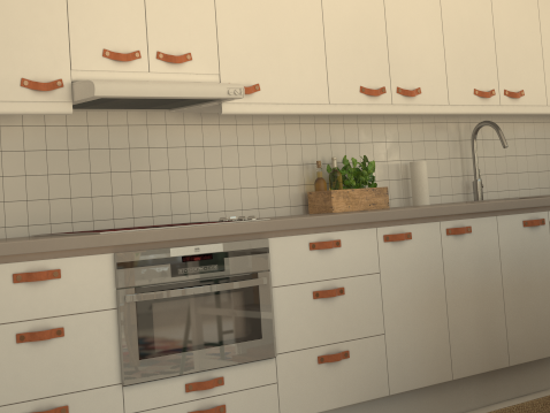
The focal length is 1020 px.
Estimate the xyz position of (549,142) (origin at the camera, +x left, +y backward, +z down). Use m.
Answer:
(-1.61, -6.10, -0.38)

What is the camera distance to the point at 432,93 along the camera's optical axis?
494cm

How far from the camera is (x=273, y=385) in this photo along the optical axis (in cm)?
392

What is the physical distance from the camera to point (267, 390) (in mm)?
3902

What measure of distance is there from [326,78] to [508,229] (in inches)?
46.0

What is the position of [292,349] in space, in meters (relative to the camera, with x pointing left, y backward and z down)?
(-0.07, -3.99, 0.55)

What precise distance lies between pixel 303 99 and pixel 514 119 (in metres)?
1.96

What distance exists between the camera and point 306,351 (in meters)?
4.04

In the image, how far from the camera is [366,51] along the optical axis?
4658 millimetres

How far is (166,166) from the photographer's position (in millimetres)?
4316

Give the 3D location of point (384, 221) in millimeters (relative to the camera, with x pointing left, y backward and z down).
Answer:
(-463, -4373, 61)

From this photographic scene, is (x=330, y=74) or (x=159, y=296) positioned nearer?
(x=159, y=296)

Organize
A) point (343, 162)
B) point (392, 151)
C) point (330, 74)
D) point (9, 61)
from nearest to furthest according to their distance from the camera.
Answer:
point (9, 61)
point (330, 74)
point (343, 162)
point (392, 151)

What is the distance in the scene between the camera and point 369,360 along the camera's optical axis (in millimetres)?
4265

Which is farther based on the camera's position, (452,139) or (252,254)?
(452,139)

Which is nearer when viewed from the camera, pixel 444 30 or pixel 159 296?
pixel 159 296

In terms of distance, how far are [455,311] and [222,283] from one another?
4.38 feet

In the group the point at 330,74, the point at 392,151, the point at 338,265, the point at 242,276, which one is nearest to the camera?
the point at 242,276

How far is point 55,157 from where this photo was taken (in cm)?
397

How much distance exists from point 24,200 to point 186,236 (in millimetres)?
698

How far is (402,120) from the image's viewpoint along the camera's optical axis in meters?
5.29

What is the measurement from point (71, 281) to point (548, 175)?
11.7ft

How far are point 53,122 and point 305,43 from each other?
3.82 feet
